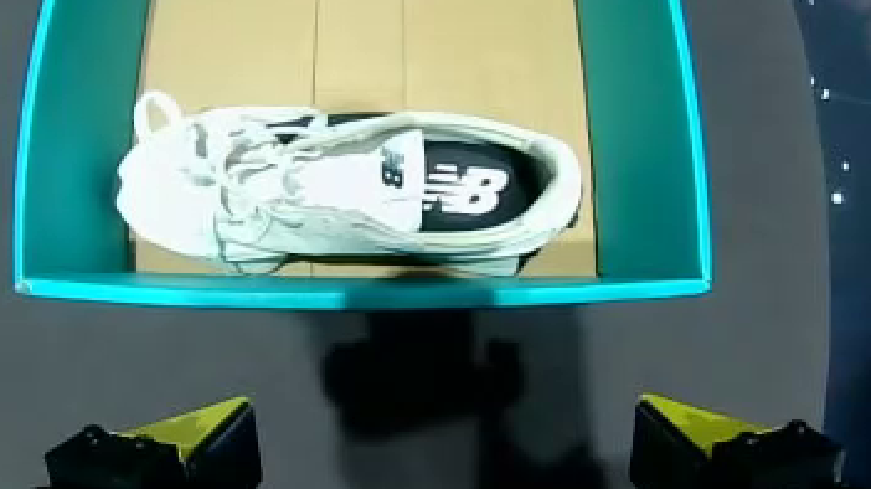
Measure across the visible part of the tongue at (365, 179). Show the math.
Actual size ≈ 6.7 cm
Endpoints: (296, 179), (423, 179)
Apparent size = 423 - 296 = 127 px
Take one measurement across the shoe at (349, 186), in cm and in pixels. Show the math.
Actual size ≈ 7.4 cm
Endpoints: (344, 259), (354, 118)
Apparent size = √((354 - 344)² + (259 - 118)²) = 141 px
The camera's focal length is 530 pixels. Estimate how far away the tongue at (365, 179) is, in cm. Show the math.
Distance from the camera = focal length × actual size / apparent size = 530 × 6.7 / 127 = 28.0 cm
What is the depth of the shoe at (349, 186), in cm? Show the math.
Distance from the camera = focal length × actual size / apparent size = 530 × 7.4 / 141 = 27.8 cm
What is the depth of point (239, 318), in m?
0.35
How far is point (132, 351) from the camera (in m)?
0.34
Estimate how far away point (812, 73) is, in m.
0.45
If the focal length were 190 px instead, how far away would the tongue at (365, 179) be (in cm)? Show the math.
Distance from the camera = focal length × actual size / apparent size = 190 × 6.7 / 127 = 10.0 cm
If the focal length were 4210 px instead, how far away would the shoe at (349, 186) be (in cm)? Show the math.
Distance from the camera = focal length × actual size / apparent size = 4210 × 7.4 / 141 = 221.0 cm
